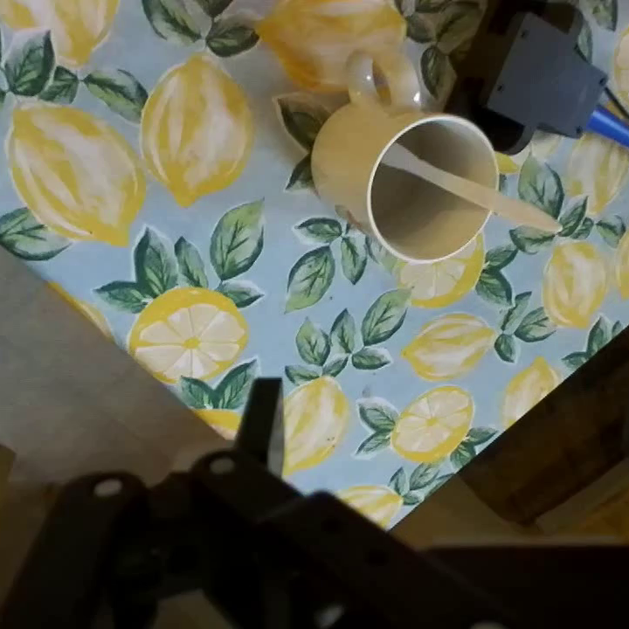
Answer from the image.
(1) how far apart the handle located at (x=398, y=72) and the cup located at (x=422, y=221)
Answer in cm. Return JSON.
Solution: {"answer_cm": 9.2}
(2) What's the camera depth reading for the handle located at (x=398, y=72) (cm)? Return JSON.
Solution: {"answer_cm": 34.4}
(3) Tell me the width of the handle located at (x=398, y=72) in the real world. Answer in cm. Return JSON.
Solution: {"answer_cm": 3.1}
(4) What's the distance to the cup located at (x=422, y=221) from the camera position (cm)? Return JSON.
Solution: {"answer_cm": 39.9}
